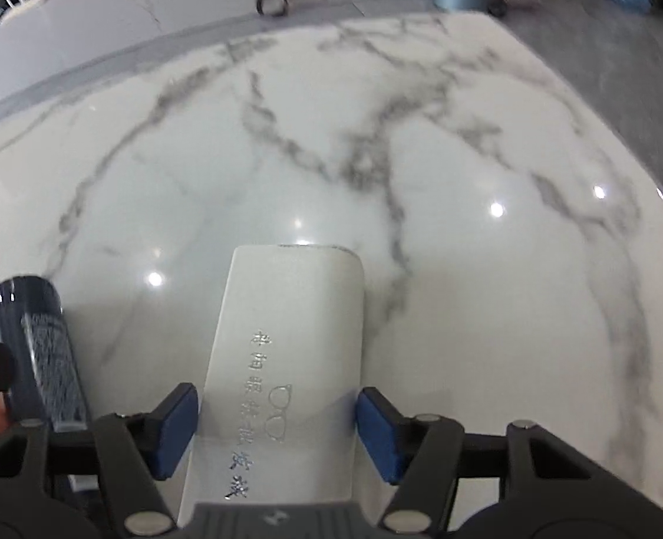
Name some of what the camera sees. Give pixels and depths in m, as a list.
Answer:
- white case (287, 354): 0.126 m

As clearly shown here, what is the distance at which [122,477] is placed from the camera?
63 millimetres

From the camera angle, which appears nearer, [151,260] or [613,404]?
[613,404]

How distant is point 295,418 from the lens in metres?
0.116

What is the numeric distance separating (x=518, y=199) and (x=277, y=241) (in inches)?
5.05

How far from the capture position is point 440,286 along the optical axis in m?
0.188

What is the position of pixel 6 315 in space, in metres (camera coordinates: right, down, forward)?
(-0.143, 0.018, 0.155)

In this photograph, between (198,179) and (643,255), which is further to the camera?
(198,179)

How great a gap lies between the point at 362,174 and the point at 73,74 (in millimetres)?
1703

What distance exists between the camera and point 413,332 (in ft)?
0.576

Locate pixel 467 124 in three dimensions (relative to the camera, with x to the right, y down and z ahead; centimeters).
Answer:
(8.7, -9.2, 25.9)

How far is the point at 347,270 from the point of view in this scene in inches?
5.83

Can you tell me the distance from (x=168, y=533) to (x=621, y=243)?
23.2 centimetres

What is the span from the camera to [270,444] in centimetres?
11.1

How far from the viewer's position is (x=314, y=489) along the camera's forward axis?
0.352 ft

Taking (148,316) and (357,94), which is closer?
(148,316)

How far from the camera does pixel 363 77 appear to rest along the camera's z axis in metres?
0.304

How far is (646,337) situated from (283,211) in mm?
190
